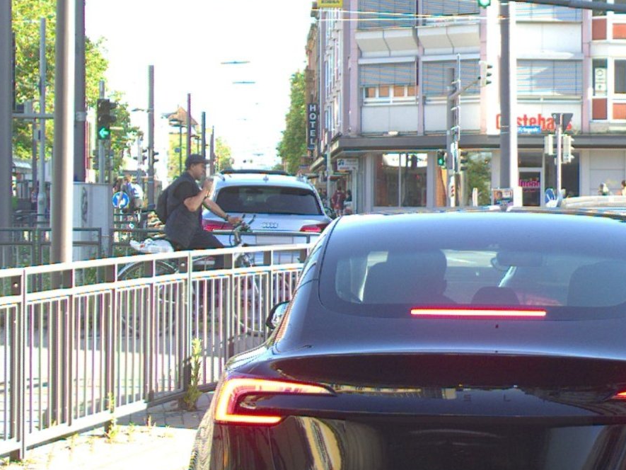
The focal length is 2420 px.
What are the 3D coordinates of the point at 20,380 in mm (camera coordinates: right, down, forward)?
(-1389, 685, 11540)

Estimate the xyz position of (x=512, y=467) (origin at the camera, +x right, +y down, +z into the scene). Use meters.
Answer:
(0.57, 0.66, 6.87)

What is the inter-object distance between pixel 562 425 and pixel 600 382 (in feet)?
0.55

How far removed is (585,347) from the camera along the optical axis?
22.5 ft

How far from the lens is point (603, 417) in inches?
270

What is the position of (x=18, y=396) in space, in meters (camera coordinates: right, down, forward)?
(-1.39, 0.76, 11.49)

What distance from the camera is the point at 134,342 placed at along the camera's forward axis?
519 inches

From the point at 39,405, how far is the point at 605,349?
5256mm

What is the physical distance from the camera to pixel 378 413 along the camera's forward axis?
6890 mm

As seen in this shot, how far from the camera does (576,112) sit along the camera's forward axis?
7650 cm

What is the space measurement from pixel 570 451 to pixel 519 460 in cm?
15

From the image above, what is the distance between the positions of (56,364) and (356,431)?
5302 millimetres

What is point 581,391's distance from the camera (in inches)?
268

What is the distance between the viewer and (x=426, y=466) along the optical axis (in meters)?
6.88

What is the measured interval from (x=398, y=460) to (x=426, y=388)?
0.22 meters

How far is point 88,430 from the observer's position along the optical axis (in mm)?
12357

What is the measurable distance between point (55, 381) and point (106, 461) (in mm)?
505

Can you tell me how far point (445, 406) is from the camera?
6919mm

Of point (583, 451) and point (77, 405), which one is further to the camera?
point (77, 405)
